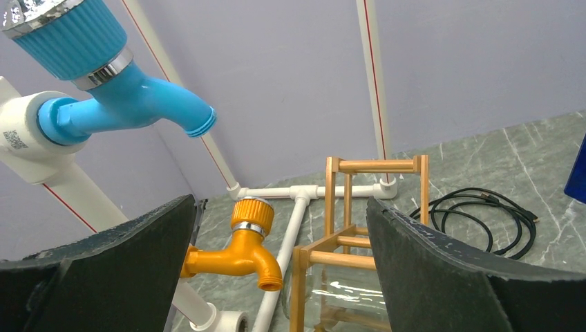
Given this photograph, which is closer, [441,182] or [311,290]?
[311,290]

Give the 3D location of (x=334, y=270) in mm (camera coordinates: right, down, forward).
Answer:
(47, 115, 334)

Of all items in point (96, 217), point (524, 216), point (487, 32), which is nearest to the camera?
point (96, 217)

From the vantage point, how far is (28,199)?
1.225ft

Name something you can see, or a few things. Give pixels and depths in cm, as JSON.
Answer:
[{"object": "orange tap", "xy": [238, 259], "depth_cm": 24.7}, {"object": "blue tap", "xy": [124, 97], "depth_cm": 14.2}]

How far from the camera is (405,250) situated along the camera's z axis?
99 millimetres

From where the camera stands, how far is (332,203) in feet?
1.360

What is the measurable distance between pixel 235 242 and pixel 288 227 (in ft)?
1.258

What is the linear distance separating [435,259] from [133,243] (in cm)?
8.8

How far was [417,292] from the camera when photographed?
9.0cm

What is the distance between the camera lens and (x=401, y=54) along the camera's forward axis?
62.2 centimetres

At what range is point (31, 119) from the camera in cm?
16.2

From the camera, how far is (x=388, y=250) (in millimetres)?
117

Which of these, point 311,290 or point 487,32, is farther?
point 487,32

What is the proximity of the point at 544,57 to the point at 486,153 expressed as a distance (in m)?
0.227

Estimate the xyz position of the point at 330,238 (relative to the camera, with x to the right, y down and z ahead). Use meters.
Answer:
(0.049, 0.090, 0.381)

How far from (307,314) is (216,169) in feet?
1.683

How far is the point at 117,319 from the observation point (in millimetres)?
83
